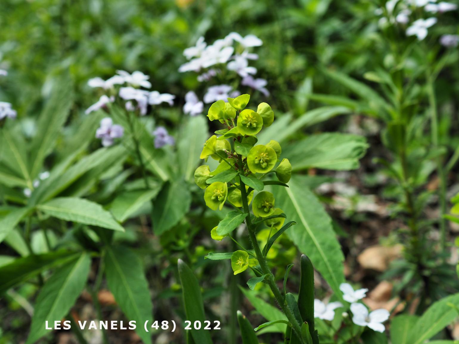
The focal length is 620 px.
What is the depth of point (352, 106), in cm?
58.4
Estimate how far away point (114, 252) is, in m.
0.507
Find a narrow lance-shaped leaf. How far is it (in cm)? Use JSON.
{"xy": [80, 212], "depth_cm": 46.2}
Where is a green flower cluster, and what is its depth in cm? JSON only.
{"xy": [242, 170], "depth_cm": 34.6}
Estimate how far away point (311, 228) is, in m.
0.452
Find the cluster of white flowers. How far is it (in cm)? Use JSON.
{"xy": [221, 60], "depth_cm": 49.1}
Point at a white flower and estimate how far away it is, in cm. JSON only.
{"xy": [370, 317], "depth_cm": 41.3}
